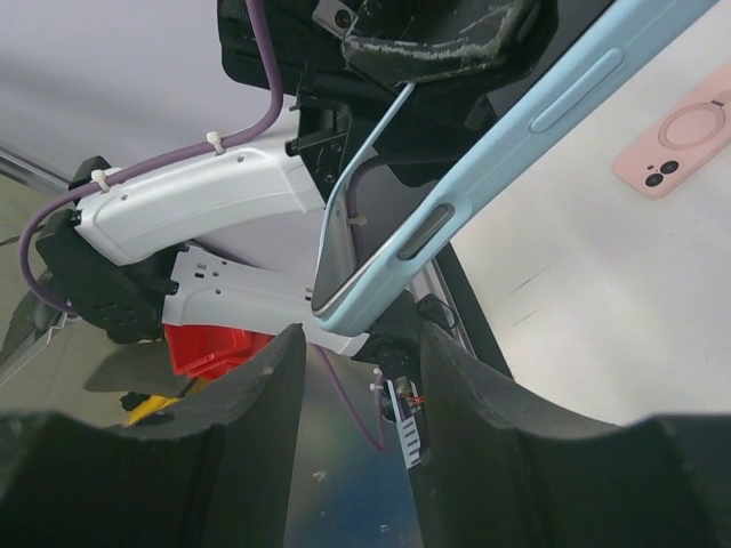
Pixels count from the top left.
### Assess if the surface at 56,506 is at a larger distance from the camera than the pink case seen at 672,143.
No.

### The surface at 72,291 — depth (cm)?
33.9

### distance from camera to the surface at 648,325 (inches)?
16.0

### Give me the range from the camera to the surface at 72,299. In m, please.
0.343

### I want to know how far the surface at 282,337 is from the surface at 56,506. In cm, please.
9.4

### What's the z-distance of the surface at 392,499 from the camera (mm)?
520

